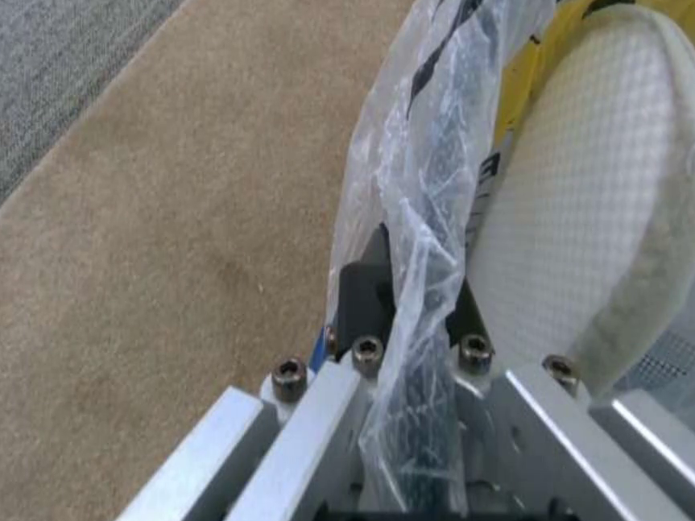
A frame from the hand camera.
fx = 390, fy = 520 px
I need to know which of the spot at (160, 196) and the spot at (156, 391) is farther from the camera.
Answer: The spot at (160, 196).
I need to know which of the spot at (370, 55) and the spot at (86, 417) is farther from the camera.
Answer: The spot at (370, 55).
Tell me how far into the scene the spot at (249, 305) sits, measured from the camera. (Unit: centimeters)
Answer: Approx. 42.2 centimeters.
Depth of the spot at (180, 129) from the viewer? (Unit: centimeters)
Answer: Approx. 48.5 centimeters.
